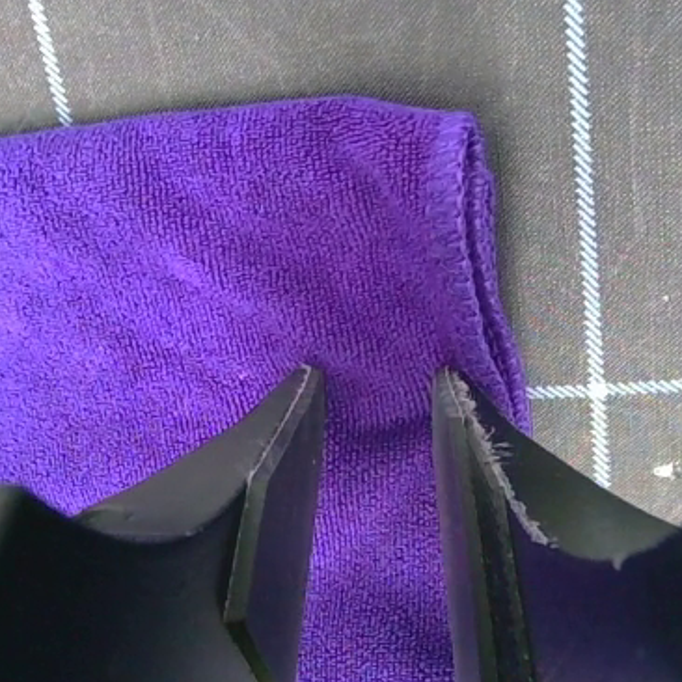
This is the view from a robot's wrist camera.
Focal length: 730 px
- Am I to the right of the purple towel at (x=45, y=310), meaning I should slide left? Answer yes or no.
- yes
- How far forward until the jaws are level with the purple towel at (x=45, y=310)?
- 0.020 m
